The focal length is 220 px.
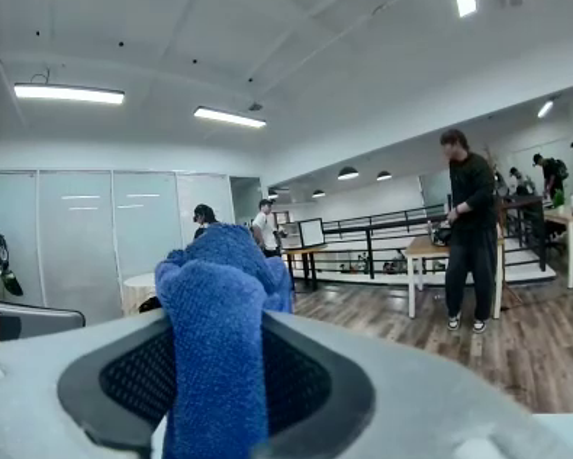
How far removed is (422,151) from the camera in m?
5.41

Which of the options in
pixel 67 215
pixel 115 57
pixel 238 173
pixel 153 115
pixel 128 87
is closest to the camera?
pixel 115 57

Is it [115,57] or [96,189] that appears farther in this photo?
[96,189]

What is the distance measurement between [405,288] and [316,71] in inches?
143.82

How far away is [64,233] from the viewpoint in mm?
1883

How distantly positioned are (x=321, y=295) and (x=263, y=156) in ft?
10.37

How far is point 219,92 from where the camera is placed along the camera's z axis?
2.89 metres

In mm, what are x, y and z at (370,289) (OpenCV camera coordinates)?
(1326, 937, 3492)

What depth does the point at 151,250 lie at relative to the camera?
9.171 feet

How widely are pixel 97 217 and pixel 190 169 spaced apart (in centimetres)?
174.3

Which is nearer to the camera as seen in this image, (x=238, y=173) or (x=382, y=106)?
(x=382, y=106)

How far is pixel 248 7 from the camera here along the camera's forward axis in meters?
1.78

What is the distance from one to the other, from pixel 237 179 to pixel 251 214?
31.57 inches

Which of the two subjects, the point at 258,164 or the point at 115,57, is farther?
the point at 258,164

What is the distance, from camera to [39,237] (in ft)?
5.36

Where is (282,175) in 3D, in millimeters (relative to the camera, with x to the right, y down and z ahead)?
(-66, -1140, 4576)

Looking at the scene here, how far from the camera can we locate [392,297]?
10.002 ft

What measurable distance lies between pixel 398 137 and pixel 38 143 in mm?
5208

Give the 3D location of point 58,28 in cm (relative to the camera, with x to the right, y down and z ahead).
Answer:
(-227.8, -217.4, 89.0)

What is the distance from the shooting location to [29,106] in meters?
1.35

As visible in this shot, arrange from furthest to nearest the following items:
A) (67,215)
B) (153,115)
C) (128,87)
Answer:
(153,115) > (128,87) > (67,215)

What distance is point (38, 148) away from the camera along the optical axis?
1558mm

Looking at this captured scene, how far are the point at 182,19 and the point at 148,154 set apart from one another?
6.724 ft
